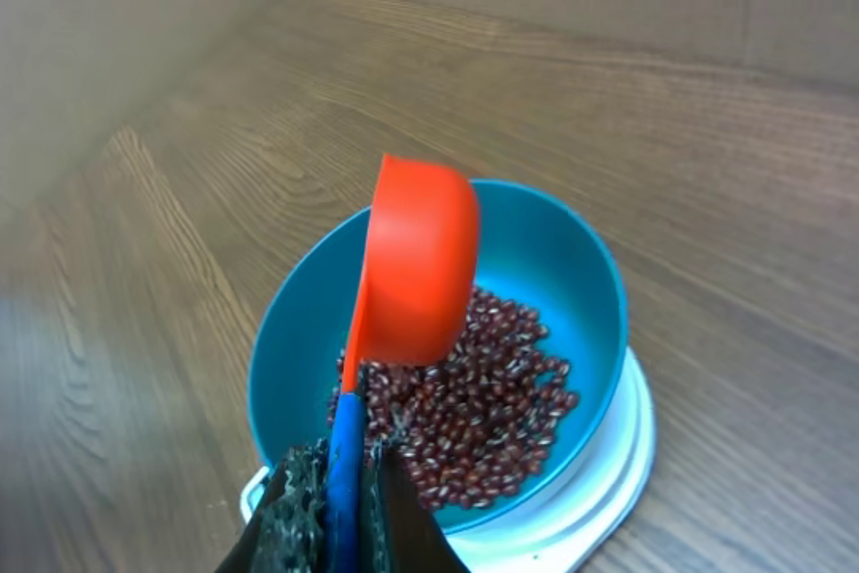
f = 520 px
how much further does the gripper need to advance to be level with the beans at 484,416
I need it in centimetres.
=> about 11.9 cm
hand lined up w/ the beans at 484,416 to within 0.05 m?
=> no
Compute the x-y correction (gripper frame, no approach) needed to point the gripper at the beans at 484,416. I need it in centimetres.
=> right 5.6 cm and down 8.2 cm
